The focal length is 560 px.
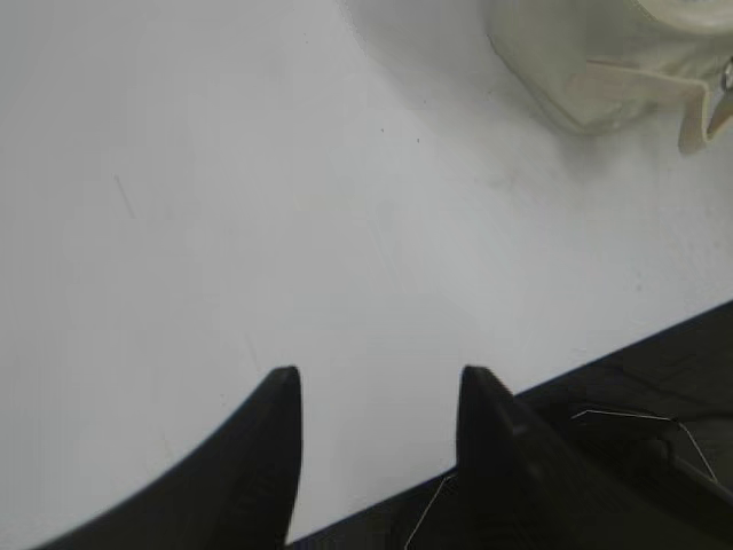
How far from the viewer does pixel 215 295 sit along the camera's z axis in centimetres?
38.1

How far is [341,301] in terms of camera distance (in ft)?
1.249

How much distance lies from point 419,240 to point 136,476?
0.770 feet

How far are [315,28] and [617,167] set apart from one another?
25.2 cm

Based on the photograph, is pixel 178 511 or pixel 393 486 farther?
pixel 393 486

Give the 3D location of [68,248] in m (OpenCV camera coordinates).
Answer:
(-0.204, -0.006, 0.389)

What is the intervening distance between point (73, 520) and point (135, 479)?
0.041 metres

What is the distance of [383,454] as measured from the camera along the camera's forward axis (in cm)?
35.3

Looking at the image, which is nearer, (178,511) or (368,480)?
(178,511)

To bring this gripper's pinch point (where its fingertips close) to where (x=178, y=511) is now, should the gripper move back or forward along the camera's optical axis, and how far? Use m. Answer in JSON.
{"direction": "back", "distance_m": 0.051}

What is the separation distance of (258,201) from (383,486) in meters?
0.208

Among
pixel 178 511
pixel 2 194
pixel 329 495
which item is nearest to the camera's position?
pixel 178 511

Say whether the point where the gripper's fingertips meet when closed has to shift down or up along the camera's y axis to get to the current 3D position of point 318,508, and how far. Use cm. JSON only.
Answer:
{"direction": "down", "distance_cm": 11.7}

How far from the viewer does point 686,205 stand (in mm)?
406

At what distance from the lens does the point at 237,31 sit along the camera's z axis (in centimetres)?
44.1

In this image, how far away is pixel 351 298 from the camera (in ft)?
1.252

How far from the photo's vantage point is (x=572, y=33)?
313 millimetres

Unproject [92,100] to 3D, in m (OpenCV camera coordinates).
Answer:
(-0.203, -0.116, 0.422)

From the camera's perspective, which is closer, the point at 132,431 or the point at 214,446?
the point at 214,446

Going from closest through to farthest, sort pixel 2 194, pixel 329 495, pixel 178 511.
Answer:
pixel 178 511
pixel 329 495
pixel 2 194

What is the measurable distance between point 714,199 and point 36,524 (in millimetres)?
493

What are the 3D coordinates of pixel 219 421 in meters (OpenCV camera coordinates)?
(-0.093, 0.104, 0.357)

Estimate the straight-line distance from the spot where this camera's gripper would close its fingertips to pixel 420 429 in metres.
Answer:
0.251

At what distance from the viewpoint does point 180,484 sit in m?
0.076

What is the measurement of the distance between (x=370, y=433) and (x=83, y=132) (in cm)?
29.6

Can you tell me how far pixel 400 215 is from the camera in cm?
40.0

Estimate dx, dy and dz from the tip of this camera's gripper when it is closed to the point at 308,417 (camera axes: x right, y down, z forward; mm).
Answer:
(-39, 67, 238)
